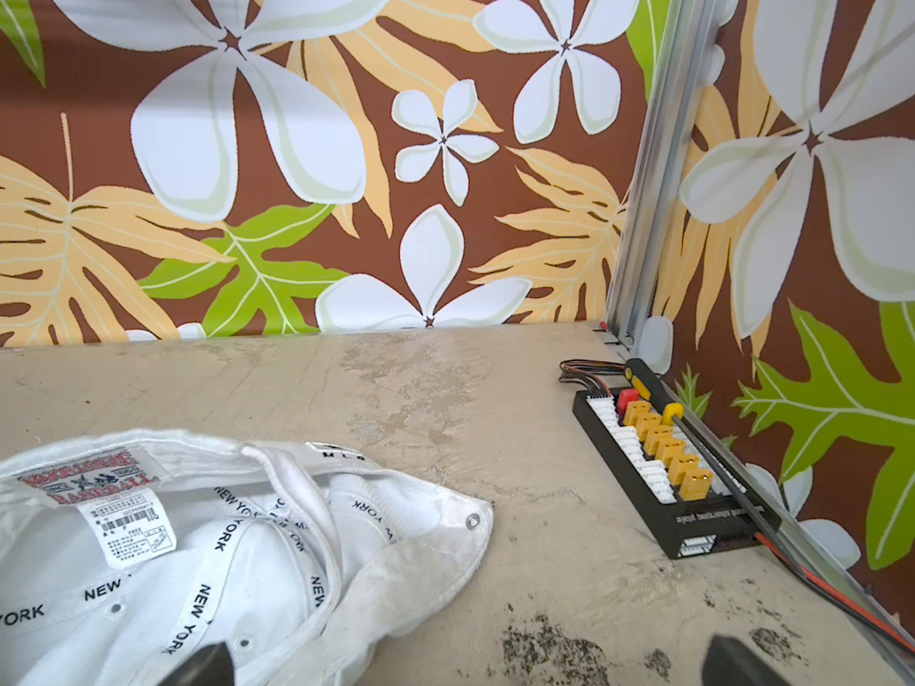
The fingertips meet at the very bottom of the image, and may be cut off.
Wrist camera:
How big is the sideways gap from the hand to the white New York cap at (x=8, y=639), and which way (centimeters)? Answer: 19.3cm to the left.
If the hand keeps moving straight where it points, how far until the fingertips are level with the white New York cap at (x=8, y=639) (centimeters)? Answer: Approx. 7.4cm.
